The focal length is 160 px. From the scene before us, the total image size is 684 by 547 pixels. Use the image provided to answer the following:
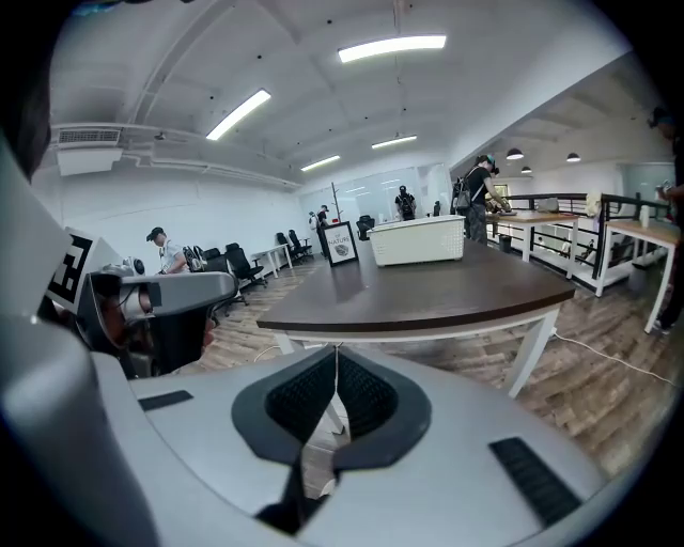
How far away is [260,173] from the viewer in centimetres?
391.3

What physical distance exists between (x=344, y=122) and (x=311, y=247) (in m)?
3.958

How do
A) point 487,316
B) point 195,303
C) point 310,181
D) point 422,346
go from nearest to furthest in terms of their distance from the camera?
point 195,303
point 487,316
point 422,346
point 310,181

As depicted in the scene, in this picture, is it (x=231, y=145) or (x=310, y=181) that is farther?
(x=310, y=181)

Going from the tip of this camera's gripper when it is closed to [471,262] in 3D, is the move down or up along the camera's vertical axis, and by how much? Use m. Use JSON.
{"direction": "up", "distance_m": 0.076}

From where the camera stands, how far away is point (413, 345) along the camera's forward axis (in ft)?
3.656

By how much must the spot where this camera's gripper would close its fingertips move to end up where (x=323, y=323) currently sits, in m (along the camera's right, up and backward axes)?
(-0.029, -0.067, -0.241)

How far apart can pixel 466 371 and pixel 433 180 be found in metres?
5.338

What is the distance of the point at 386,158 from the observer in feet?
14.835

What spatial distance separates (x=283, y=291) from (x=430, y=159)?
5.569 m

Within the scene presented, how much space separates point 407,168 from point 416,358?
17.617 ft

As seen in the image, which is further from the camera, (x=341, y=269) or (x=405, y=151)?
(x=405, y=151)

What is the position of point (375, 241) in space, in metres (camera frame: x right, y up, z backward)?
(0.136, 0.102, -0.595)

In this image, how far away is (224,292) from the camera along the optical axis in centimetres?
11.8

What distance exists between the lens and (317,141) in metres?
4.196

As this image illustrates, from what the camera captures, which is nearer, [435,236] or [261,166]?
[435,236]

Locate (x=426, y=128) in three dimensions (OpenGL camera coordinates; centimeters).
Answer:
(269.9, 433.8, -368.3)

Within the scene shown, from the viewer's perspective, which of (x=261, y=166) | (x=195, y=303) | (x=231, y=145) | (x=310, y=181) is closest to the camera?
(x=195, y=303)

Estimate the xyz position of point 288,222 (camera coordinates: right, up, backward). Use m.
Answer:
(-1.764, 1.595, -5.300)

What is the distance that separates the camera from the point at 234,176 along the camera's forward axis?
335.8 centimetres

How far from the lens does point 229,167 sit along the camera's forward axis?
9.557 ft

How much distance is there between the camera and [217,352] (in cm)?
142.7

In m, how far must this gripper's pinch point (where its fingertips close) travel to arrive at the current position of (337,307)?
0.299

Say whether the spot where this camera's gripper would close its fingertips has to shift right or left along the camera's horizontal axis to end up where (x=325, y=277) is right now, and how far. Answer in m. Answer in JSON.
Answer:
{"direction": "left", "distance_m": 0.051}

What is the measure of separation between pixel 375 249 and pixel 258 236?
4.322 m

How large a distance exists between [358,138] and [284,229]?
384.9 cm

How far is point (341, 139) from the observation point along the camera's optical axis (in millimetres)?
4306
